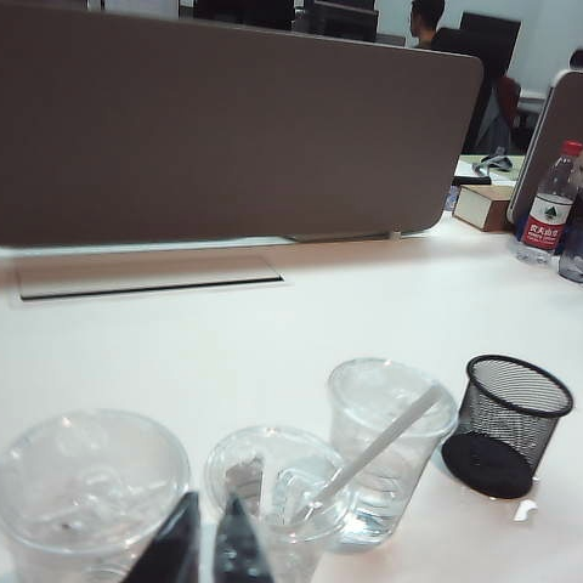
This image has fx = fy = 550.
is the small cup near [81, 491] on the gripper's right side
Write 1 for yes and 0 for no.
0
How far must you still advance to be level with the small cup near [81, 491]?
12.0cm
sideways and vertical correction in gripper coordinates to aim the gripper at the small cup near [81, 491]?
left by 8.0cm, down by 13.2cm
